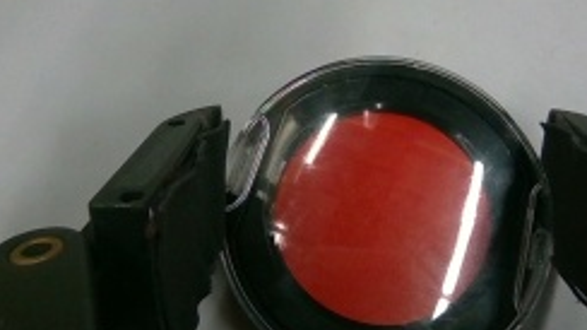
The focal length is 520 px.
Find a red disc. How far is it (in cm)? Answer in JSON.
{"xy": [381, 210], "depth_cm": 8.7}
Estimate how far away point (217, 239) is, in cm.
8.4
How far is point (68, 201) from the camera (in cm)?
10.5
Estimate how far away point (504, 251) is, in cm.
8.6
